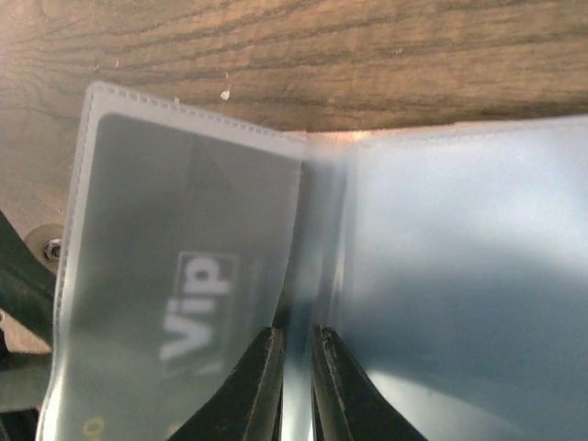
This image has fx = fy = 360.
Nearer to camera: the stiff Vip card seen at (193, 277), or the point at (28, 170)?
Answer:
stiff Vip card seen at (193, 277)
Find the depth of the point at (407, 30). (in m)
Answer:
0.095
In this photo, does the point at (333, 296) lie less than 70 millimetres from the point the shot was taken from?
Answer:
no
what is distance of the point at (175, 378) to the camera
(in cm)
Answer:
8.8
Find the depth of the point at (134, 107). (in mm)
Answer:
73
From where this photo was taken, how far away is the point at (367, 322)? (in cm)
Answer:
8.7
